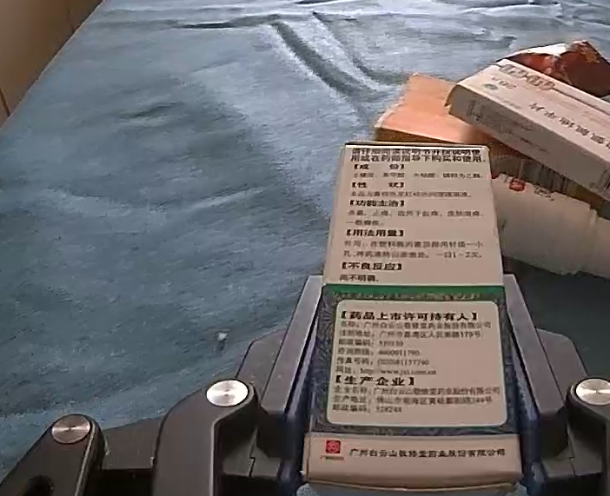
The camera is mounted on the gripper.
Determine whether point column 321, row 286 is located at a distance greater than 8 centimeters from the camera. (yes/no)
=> Yes
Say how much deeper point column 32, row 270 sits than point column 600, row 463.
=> 13.6 centimeters
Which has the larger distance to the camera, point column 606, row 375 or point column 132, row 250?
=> Point column 132, row 250
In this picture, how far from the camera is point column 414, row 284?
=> 9.6 centimeters
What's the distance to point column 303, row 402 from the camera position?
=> 8.8 centimeters
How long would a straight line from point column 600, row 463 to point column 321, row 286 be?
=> 6.1 centimeters
